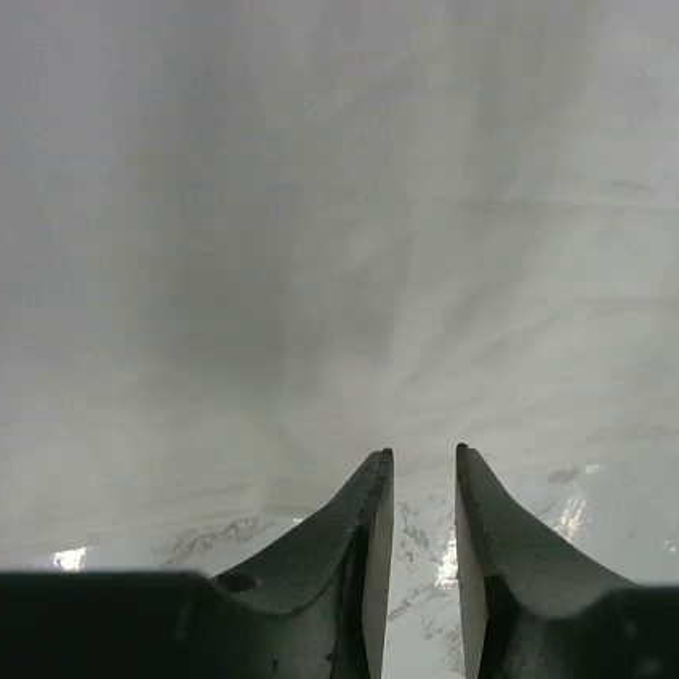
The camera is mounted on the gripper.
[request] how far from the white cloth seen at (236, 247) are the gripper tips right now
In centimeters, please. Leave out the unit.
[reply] 6.6
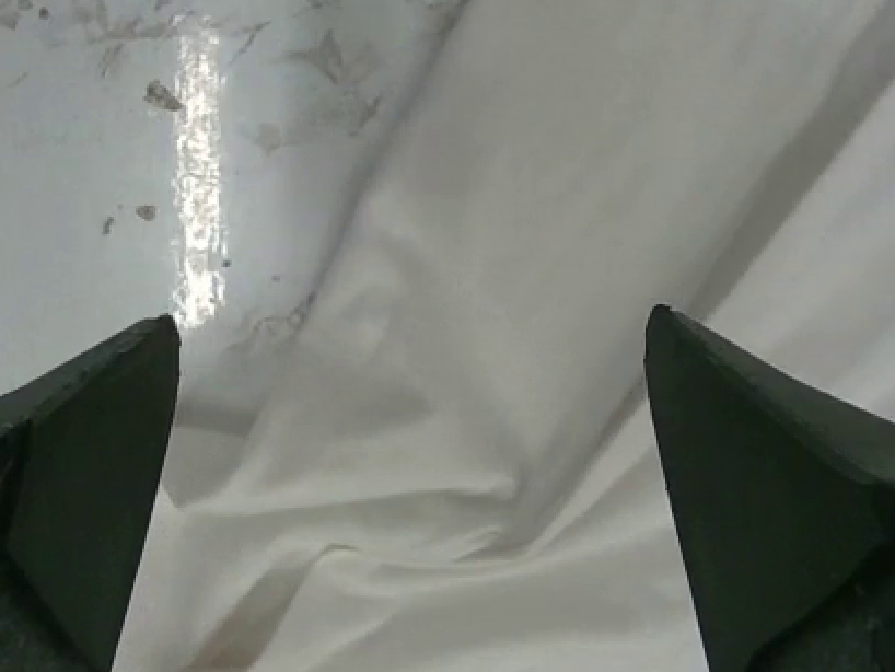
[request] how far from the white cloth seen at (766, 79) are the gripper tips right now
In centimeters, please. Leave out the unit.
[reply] 15.3
